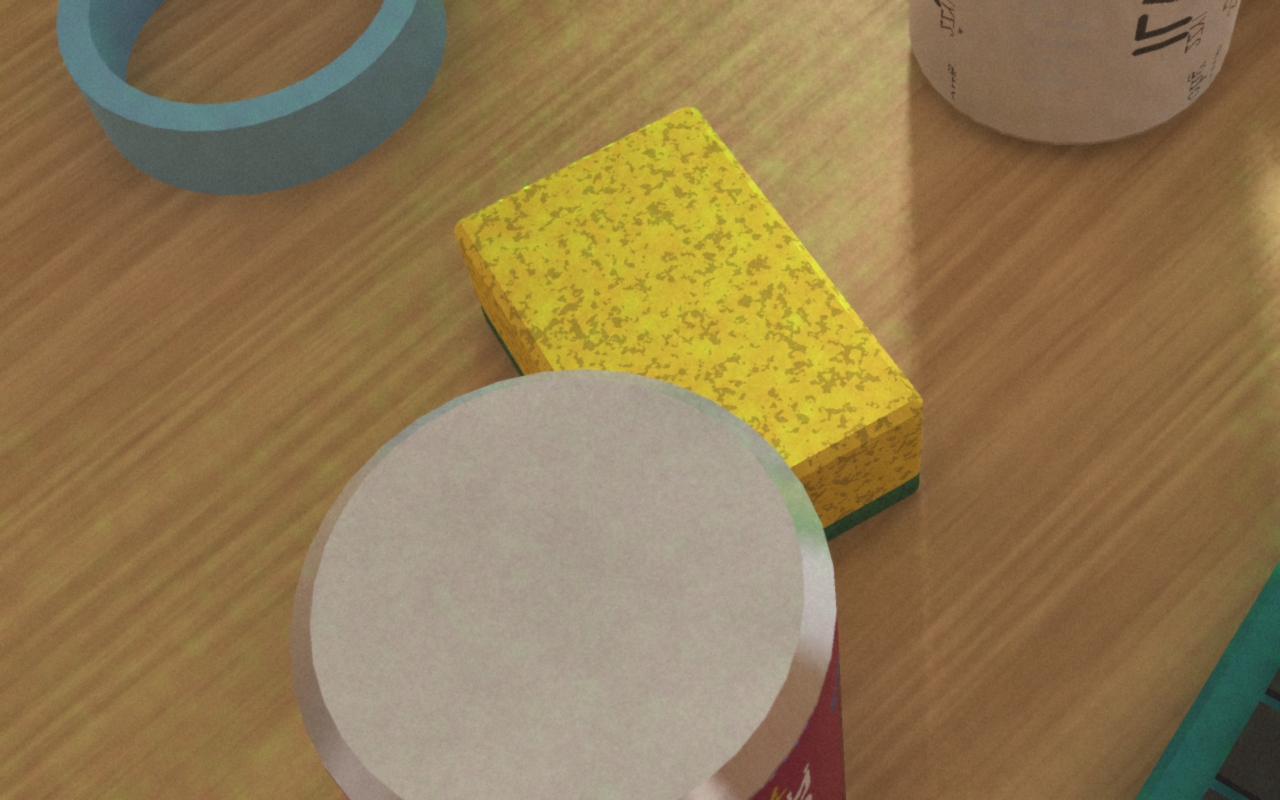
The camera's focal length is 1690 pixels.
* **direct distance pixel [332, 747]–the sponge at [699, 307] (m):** 0.14
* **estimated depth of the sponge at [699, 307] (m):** 0.33
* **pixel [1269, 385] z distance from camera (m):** 0.35
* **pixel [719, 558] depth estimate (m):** 0.22
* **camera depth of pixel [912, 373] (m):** 0.36
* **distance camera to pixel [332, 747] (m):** 0.22
